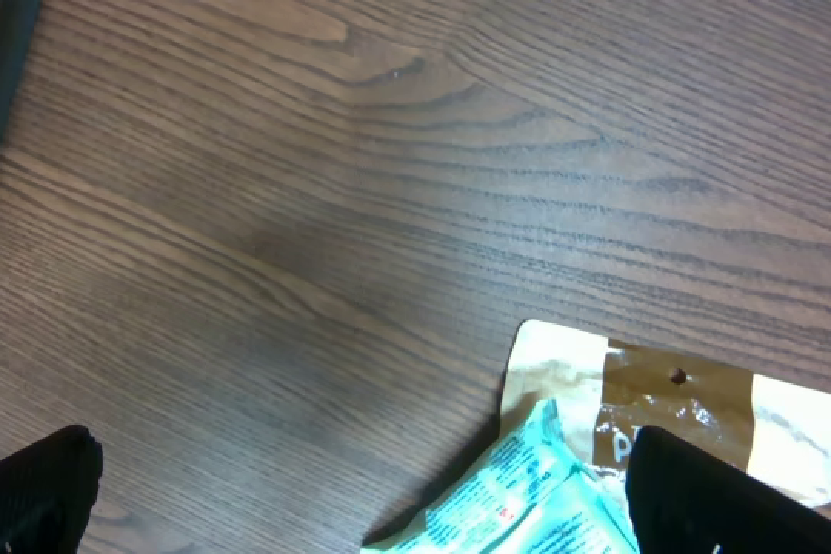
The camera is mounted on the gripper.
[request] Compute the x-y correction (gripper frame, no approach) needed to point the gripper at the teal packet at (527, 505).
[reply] Shift 7.8 cm right and 11.7 cm down.
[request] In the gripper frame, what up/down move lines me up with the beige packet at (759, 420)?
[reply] It's 9.4 cm down.
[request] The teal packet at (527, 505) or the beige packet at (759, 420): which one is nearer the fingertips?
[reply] The teal packet is the closer one.
